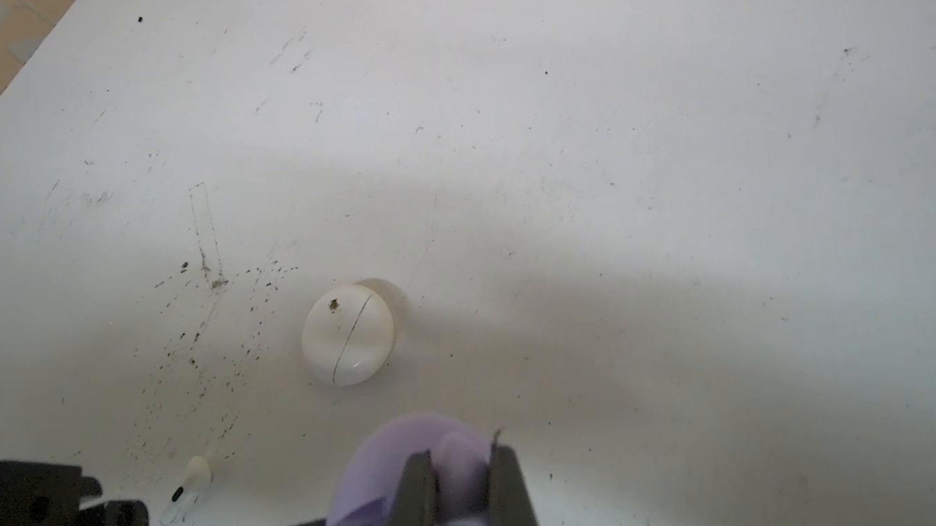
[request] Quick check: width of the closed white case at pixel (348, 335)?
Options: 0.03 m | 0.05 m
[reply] 0.05 m
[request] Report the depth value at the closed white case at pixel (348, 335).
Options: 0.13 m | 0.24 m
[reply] 0.24 m
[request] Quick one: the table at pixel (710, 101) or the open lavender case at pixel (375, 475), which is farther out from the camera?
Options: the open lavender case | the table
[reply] the table
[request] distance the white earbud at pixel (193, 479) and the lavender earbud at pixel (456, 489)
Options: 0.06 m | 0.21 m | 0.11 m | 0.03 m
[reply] 0.21 m
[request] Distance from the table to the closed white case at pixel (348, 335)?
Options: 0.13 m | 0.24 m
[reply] 0.24 m
